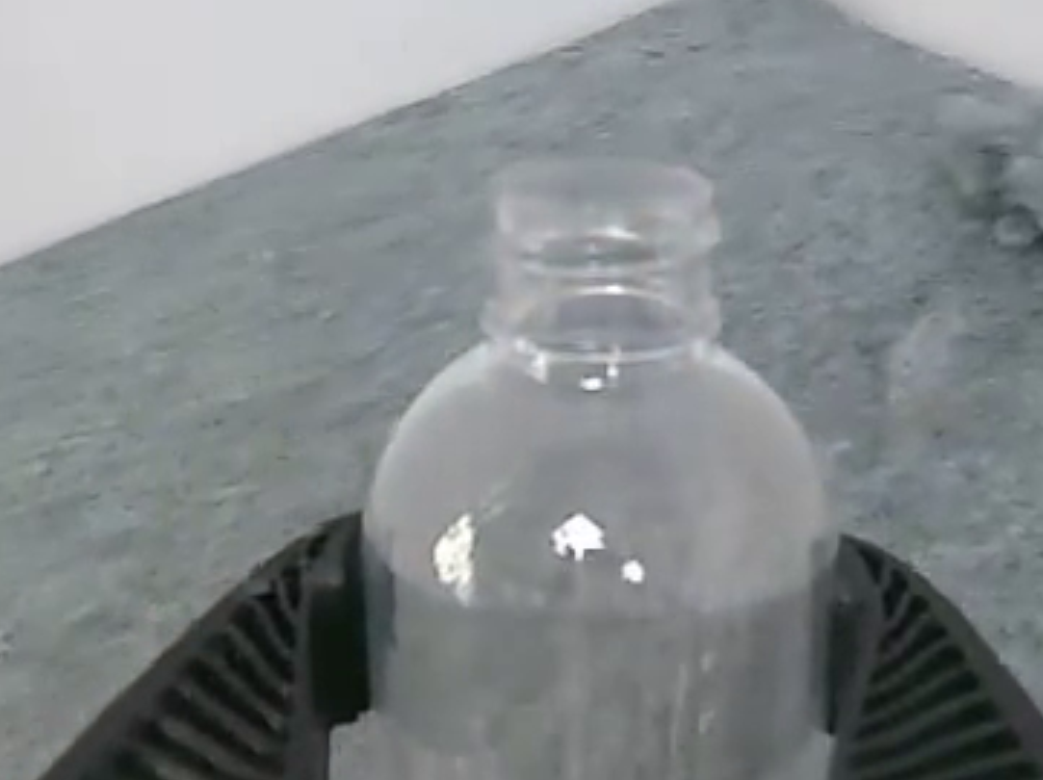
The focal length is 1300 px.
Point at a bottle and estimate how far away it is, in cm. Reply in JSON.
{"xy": [599, 538], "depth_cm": 11.7}
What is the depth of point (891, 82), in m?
0.54
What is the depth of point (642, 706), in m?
0.12
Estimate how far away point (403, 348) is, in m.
0.42
